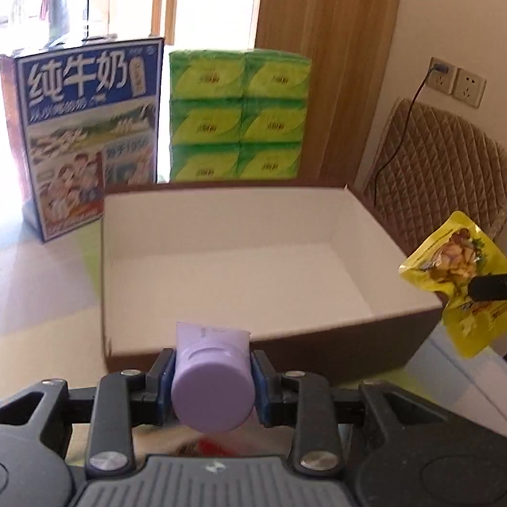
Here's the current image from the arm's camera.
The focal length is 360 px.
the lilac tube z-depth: 109 millimeters.
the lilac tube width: 25 millimeters.
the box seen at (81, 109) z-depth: 427 millimeters.
